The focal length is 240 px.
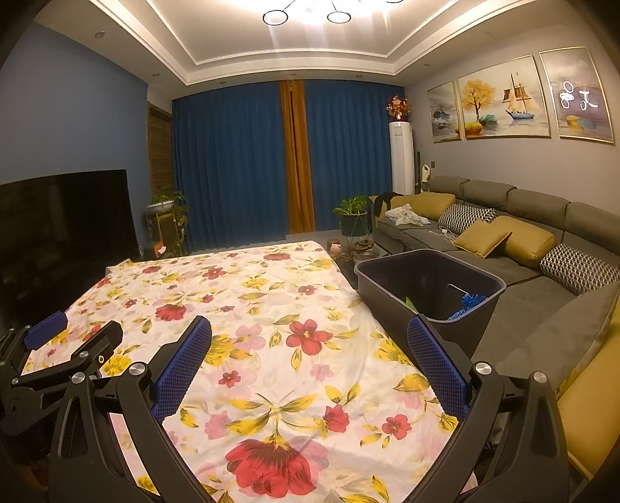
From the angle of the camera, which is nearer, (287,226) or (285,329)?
(285,329)

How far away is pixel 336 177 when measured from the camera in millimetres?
3176

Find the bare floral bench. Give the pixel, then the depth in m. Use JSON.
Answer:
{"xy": [252, 294], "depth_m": 0.458}

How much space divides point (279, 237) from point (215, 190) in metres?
1.109

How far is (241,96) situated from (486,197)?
3.176m

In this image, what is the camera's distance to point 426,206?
2.405 metres

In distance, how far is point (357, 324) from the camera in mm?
332

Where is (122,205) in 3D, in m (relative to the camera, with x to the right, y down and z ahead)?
(-1.469, -0.378, 1.443)

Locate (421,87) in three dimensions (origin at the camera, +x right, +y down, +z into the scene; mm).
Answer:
(1569, -2320, 2492)

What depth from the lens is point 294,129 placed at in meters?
2.920

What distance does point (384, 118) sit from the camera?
298.5 centimetres

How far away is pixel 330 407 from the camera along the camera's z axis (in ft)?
0.668

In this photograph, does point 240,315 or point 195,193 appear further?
point 195,193

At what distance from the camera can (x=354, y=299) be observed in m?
0.400

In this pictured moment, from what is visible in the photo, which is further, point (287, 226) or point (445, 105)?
point (287, 226)

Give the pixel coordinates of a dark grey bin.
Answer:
(391, 286)

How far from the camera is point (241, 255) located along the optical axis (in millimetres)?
691

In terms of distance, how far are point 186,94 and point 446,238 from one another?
3.599 m

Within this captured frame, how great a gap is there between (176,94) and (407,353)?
3668 mm

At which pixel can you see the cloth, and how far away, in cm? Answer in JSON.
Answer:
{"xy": [271, 317], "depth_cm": 37.3}
